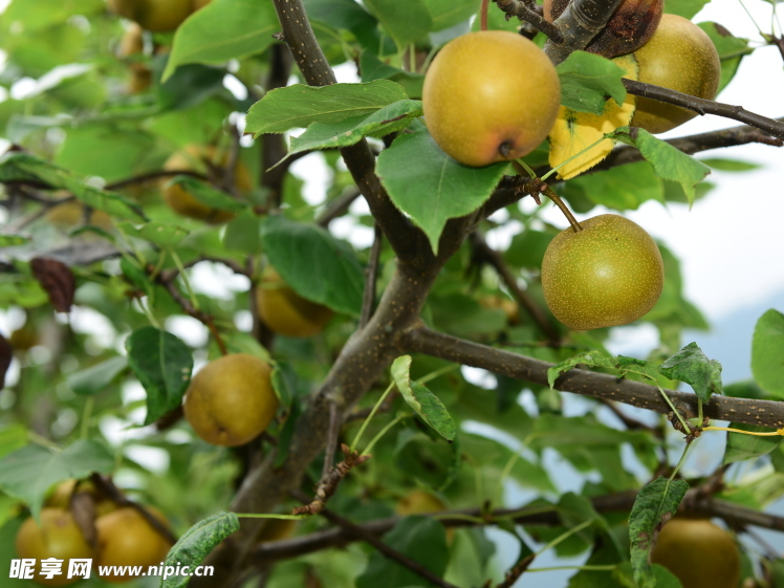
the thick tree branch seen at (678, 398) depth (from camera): 61.8 cm
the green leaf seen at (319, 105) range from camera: 54.0 cm
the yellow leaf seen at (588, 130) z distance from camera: 61.0 cm
